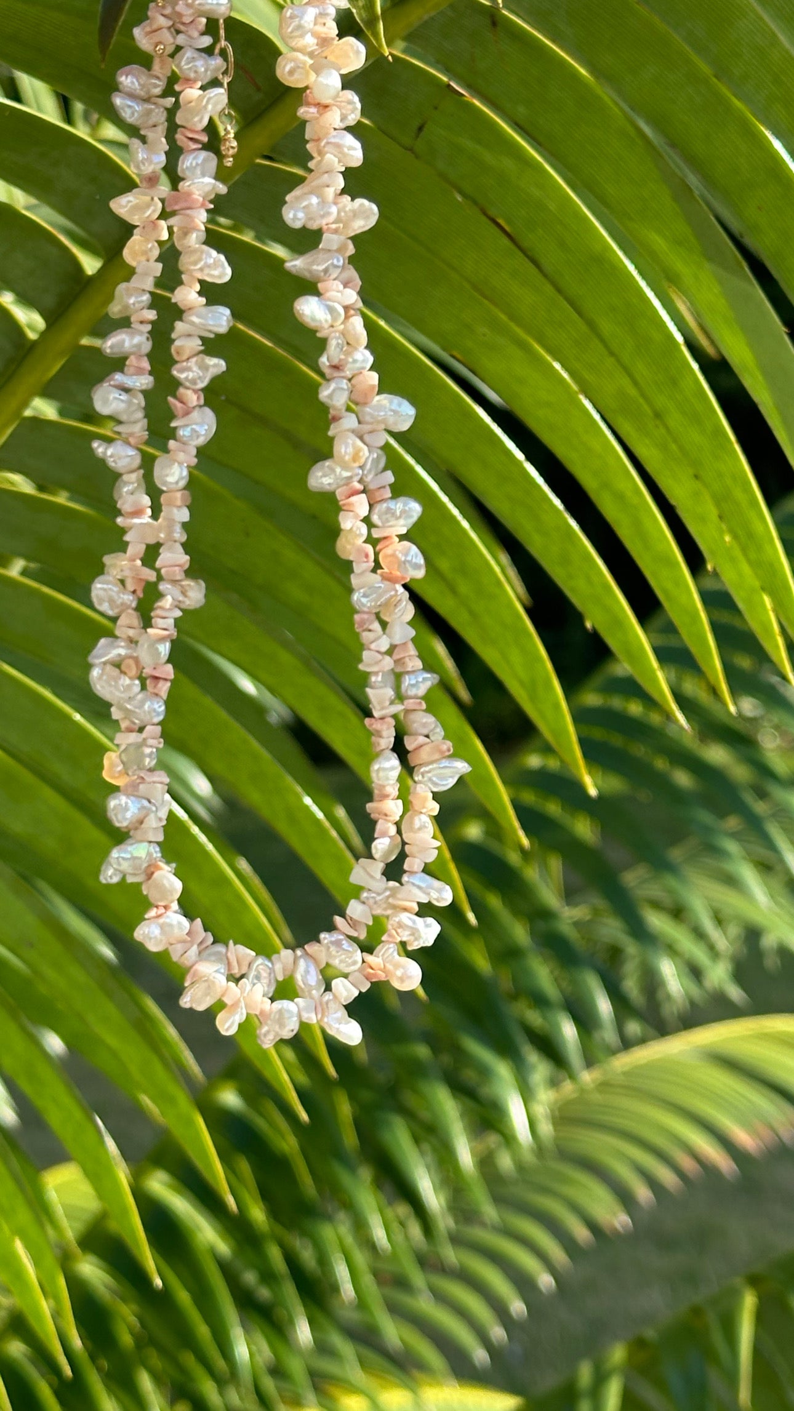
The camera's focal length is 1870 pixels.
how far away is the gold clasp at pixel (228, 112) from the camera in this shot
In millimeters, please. 577
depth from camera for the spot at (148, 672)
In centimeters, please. 58
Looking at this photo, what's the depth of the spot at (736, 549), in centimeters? 61
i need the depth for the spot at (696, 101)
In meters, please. 0.55
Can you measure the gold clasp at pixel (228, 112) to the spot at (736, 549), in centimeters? 21
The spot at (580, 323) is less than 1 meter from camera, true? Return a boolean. True
